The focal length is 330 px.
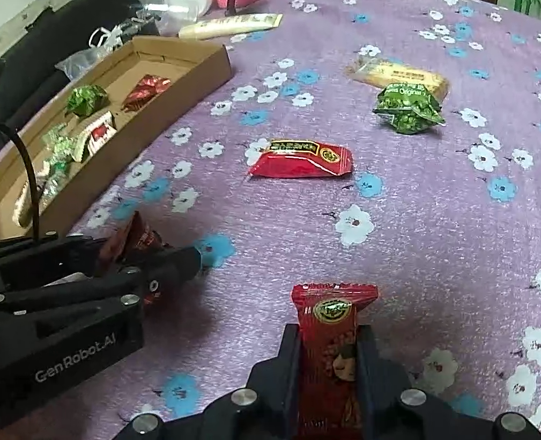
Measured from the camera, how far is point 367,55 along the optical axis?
304 mm

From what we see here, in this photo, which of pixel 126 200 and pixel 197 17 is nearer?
pixel 126 200

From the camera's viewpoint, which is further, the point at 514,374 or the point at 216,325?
the point at 216,325

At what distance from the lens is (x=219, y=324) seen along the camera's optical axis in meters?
0.166

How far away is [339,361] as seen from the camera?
10.2 centimetres

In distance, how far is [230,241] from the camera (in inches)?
7.73

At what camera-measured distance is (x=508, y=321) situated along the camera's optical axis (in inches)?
5.04

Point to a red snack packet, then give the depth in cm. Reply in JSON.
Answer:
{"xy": [332, 358], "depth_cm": 10.3}

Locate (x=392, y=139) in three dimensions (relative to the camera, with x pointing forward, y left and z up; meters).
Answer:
(0.220, -0.085, 0.059)

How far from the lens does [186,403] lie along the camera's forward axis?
0.144 m

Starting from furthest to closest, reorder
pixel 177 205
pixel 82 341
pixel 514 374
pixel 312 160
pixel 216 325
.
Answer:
pixel 177 205 > pixel 312 160 > pixel 216 325 > pixel 514 374 > pixel 82 341

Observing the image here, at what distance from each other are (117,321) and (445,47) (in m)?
0.387

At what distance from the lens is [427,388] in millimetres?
122

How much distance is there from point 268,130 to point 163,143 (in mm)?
91

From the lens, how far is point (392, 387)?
0.077m

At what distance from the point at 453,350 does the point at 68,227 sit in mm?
282

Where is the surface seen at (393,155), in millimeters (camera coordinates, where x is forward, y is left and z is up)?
(210, -82, 45)

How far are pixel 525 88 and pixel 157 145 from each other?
0.351 metres
